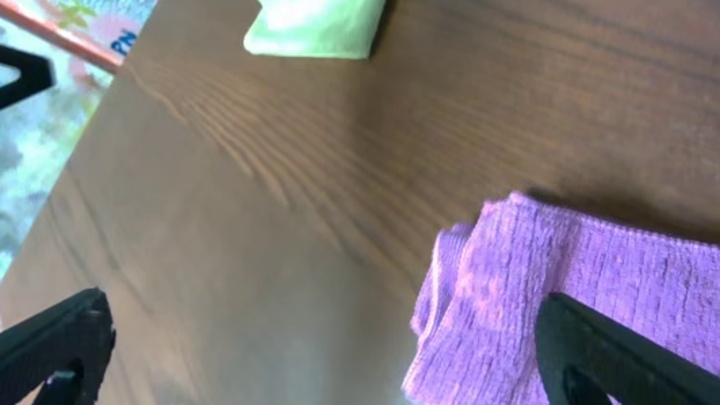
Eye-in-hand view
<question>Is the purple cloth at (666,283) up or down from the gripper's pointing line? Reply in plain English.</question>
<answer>Move the gripper down.</answer>
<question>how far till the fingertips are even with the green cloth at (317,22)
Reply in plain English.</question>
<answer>Something like 363 millimeters.</answer>
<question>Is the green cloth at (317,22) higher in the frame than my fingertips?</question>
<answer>Yes.</answer>
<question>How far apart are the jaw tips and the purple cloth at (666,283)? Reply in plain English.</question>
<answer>approx 173 millimeters</answer>
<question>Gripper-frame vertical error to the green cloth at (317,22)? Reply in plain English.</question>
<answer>Offset is 21 millimeters up.</answer>
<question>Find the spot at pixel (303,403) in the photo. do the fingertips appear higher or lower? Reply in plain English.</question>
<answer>The fingertips are higher in the photo.</answer>
